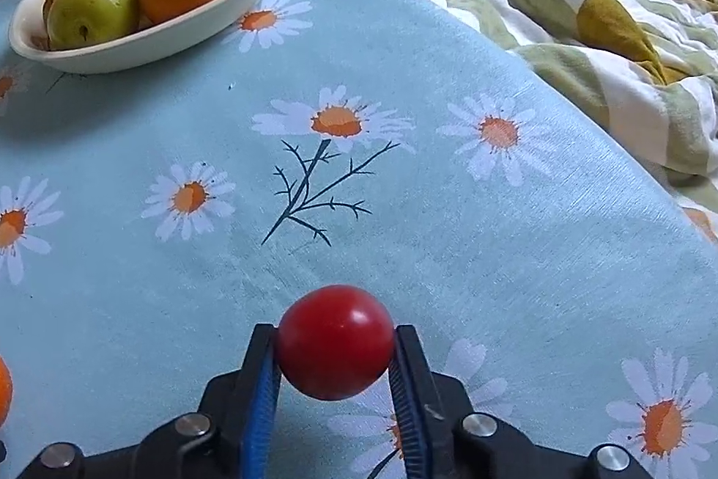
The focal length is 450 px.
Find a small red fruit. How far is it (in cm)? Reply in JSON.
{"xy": [335, 336], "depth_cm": 10.1}
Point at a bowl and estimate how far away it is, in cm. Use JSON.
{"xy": [205, 21], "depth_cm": 20.5}
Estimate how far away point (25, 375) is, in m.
0.146
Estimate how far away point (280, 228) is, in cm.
17.5
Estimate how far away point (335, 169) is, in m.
0.188
